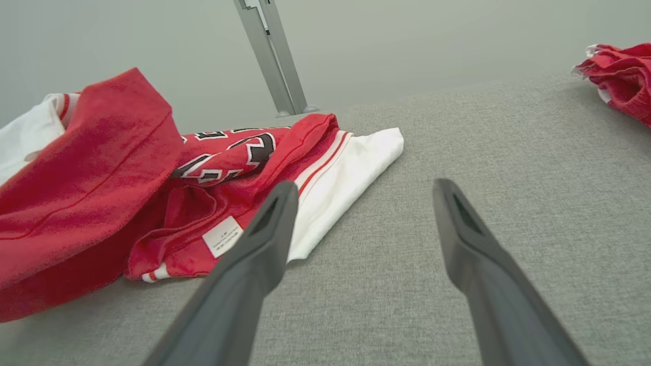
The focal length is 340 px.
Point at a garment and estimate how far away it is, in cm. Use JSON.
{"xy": [110, 206], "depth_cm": 20.4}
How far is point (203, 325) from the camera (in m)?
0.063
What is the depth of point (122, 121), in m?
0.211
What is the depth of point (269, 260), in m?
0.085
